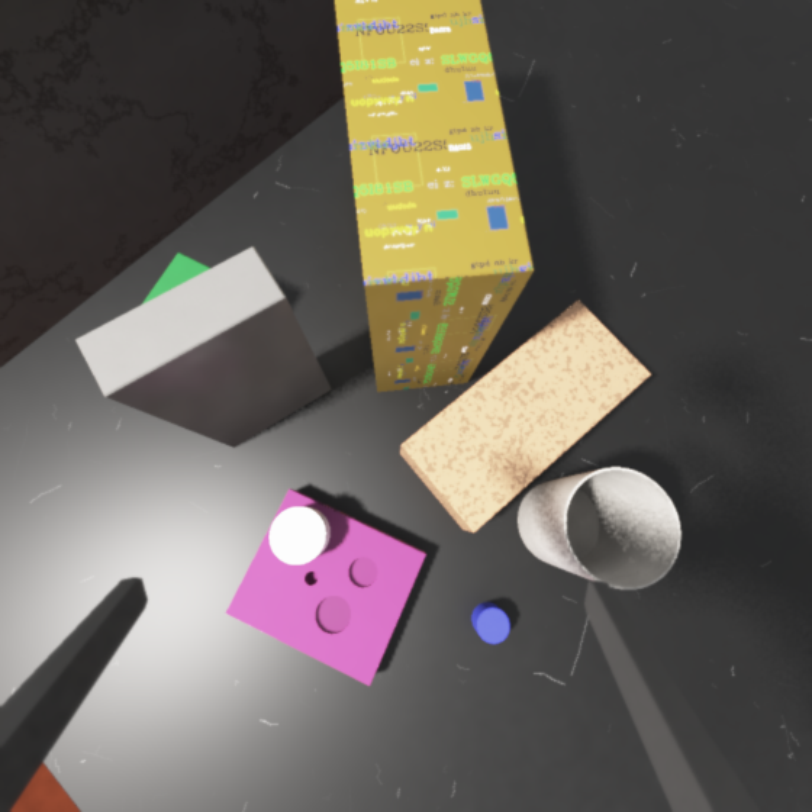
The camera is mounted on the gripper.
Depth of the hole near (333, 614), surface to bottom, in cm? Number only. 0.4
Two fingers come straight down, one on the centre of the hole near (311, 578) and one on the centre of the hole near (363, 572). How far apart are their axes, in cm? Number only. 3.8
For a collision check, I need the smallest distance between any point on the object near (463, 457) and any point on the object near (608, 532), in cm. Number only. 1.2
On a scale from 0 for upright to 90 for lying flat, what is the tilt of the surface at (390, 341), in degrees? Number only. 0
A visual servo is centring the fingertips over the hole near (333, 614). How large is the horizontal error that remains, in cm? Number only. 6.7
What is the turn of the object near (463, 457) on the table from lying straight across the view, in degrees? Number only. 40
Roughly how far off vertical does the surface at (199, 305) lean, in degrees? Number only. 90
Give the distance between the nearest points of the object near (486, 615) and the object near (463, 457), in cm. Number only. 5.7
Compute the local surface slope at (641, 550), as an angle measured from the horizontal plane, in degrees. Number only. 89
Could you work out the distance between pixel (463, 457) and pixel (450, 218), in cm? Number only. 17.1
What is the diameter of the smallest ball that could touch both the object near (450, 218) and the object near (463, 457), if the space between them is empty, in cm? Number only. 1.0
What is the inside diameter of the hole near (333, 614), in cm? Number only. 2.6
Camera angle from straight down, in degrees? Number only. 13
